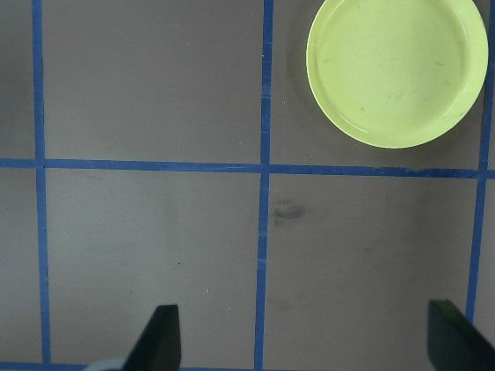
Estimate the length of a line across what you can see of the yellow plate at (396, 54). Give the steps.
Real span ~ 18.4 cm
Edge pixels: (306, 55), (488, 55)
Span in the image = 488 - 306 = 182 px
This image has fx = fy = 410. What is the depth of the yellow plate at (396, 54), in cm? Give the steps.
Distance from the camera = focal length * real span / span in the image = 410 * 18.4 / 182 = 41.5 cm
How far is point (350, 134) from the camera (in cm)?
42.0
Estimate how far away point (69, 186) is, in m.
0.444
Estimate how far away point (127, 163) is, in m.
0.440
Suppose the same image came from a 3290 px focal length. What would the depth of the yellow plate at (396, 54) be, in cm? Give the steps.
Distance from the camera = focal length * real span / span in the image = 3290 * 18.4 / 182 = 332.6 cm
